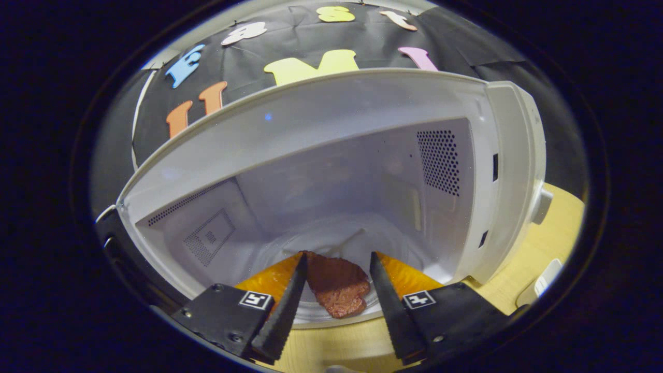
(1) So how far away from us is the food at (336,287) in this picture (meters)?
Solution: About 0.165 m.
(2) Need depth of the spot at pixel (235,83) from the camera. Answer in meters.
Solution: About 0.412 m.
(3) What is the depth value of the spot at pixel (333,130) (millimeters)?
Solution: It's roughly 63 mm from the lens.
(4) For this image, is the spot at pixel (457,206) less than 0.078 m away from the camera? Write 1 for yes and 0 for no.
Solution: 0
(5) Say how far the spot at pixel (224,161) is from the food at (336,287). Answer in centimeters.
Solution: Looks like 18.4 cm.
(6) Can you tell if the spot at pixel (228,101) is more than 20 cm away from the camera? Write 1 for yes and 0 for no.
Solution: 1
